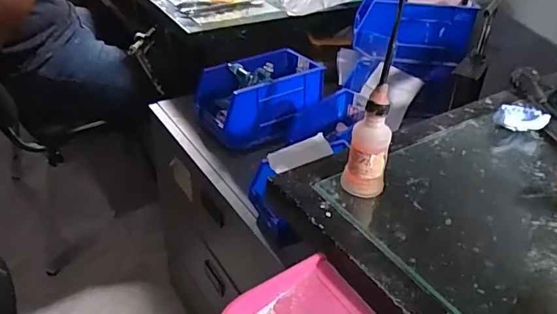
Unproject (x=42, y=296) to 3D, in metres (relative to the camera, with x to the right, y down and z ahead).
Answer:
(-0.668, 0.394, 1.293)

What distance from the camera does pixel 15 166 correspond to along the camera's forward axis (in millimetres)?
1449

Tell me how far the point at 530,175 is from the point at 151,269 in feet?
3.488

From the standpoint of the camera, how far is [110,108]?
120.4 centimetres

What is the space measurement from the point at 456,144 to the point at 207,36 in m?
0.509

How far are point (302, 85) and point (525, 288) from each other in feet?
1.758

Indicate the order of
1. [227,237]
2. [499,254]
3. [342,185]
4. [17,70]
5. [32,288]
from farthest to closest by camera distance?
[32,288] → [17,70] → [227,237] → [342,185] → [499,254]

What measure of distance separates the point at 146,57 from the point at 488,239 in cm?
83.7

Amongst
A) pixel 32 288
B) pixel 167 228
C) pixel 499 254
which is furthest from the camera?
pixel 32 288

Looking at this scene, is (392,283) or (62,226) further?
(62,226)

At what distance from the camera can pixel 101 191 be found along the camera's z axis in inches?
58.48

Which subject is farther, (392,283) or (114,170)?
(114,170)

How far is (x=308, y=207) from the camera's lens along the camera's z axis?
44.6 centimetres

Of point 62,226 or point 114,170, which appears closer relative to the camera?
point 62,226

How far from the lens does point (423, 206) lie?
18.02 inches

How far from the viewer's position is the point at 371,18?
2.826 ft

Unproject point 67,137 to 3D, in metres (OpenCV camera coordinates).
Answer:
(-0.523, -0.048, 1.128)

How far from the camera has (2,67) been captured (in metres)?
0.954

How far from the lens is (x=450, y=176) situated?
49.8cm

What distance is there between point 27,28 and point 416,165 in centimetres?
91.5

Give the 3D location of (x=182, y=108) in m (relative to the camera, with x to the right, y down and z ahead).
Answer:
(-0.193, -0.097, 0.912)

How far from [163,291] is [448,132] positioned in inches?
36.11

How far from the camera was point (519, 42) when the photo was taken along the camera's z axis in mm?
811
